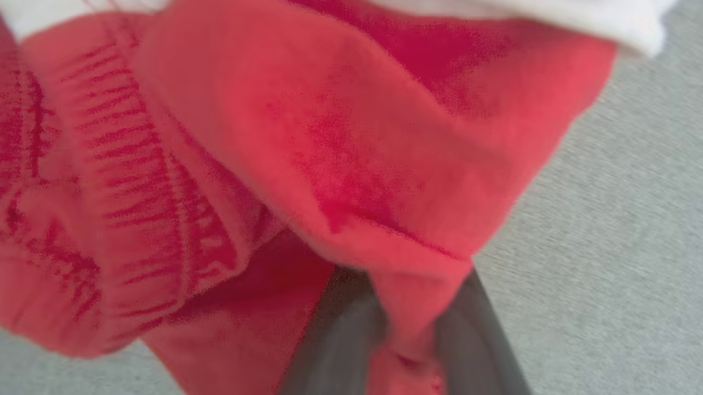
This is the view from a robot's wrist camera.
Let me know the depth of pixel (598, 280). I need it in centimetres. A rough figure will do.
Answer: Roughly 18 cm
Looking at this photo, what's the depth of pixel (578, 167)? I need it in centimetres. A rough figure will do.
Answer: Roughly 17 cm
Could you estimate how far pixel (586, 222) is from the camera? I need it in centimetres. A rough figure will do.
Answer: Roughly 18 cm
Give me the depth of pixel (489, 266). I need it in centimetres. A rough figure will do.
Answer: Roughly 17 cm
